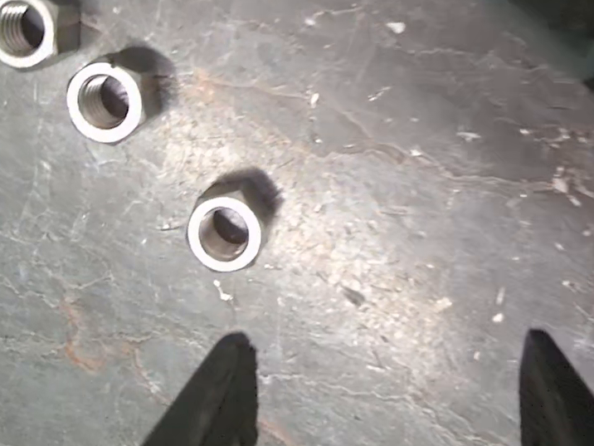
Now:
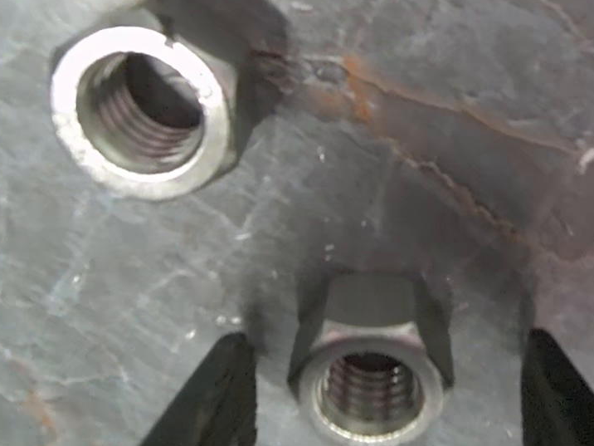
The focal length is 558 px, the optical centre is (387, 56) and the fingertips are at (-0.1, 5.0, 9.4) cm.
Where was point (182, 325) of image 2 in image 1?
[139, 236]
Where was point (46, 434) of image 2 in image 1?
[72, 329]
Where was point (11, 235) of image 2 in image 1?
[52, 196]
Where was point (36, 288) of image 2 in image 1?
[64, 227]
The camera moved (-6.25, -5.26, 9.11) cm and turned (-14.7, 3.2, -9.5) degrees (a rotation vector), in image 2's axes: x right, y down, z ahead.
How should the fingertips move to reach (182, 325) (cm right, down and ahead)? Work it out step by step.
Match in image 1: (139, 236)
Lens distortion: small
Corrected for the turn = (139, 236) rotated by (14.7, -3.2, 9.5) degrees = (97, 46)
Parallax in y = 46 - 325 = -279 px
Pixels from centre = 46 - 56 = -10 px
Depth = (focal length * move down - pixels from centre * move ahead) / parallax = (558 * (-5.26) - (-10) * 9.11) / (-279) = (-2935.08 - (-91.1)) / (-279) = -2843.98 / (-279) = 10.2 cm
Right of the camera ≈ -3.8 cm
Down from the camera ≈ 4.6 cm
From the fingertips = (right, down, depth) - fingertips = (-3.8, 4.6, 10.2) - (-0.1, 5.0, 9.4) = (-3.7, -0.4, 0.8) cm
Between the fingers? maybe
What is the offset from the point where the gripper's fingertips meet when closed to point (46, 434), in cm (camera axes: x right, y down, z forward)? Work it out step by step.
Match in image 1: (72, 329)
Lens distortion: small
Corrected for the turn = (72, 329) rotated by (14.7, -3.2, 9.5) degrees = (27, 121)
Parallax in y = 121 - 434 = -313 px
Pixels from centre = 121 - 56 = 65 px
Depth = (focal length * move down - pixels from centre * move ahead) / parallax = (558 * (-5.26) - 65 * 9.11) / (-313) = (-2935.08 - 592.15) / (-313) = -3527.23 / (-313) = 11.3 cm
Right of the camera ≈ -6.9 cm
Down from the camera ≈ 7.2 cm
From the fingertips = (right, down, depth) - fingertips = (-6.9, 7.2, 11.3) - (-0.1, 5.0, 9.4) = (-6.8, 2.2, 1.9) cm
Between the fingers? no
